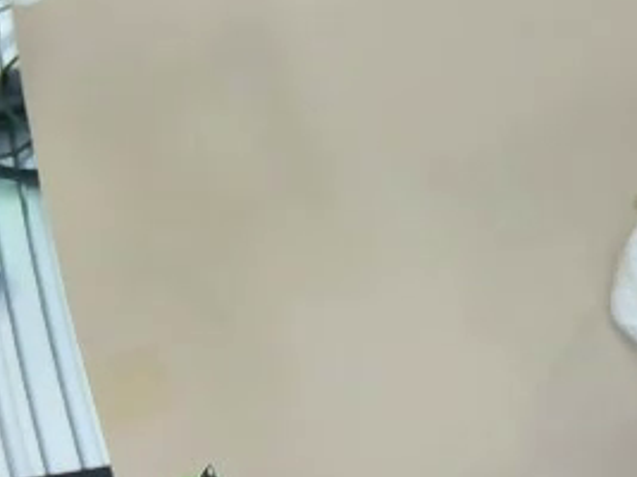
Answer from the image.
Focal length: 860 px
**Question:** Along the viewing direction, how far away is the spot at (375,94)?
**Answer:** ~0.562 meters

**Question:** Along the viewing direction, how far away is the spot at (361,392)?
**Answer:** ~0.484 meters

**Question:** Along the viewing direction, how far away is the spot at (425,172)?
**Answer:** ~0.535 meters

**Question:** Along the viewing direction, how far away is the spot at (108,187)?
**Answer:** ~0.559 meters

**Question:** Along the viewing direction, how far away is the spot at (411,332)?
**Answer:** ~0.495 meters

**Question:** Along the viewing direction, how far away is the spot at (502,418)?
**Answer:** ~0.468 meters

